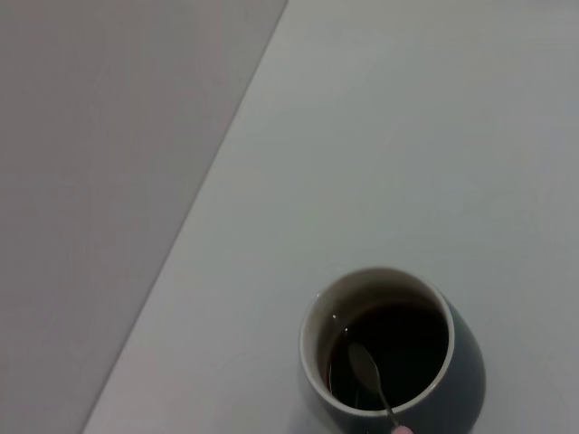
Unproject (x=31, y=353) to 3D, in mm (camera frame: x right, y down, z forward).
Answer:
(-173, 92, 381)

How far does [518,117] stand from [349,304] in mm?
203

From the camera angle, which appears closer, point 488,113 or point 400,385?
point 400,385

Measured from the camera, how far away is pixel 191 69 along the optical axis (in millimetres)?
496

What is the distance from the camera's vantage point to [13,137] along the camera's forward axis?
0.35 m

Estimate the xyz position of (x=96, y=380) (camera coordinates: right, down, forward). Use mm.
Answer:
(-147, 127, 437)

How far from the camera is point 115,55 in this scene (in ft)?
1.37

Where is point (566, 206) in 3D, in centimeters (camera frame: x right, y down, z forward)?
(18.7, -0.8, 36.7)

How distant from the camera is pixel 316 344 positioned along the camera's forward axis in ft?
1.09

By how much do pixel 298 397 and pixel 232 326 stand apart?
0.08 m

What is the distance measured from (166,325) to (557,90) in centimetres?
35.4

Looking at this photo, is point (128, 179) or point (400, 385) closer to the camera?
point (400, 385)

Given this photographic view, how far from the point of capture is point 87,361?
0.43 metres

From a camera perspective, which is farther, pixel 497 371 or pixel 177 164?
pixel 177 164

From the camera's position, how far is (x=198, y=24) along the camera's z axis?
0.49 metres

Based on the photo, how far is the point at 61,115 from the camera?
1.251 feet

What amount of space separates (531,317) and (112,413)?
0.31 metres

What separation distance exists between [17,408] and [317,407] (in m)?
0.20

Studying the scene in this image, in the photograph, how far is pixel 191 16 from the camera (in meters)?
0.48

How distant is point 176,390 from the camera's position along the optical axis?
417mm

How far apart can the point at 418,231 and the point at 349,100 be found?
0.517 feet
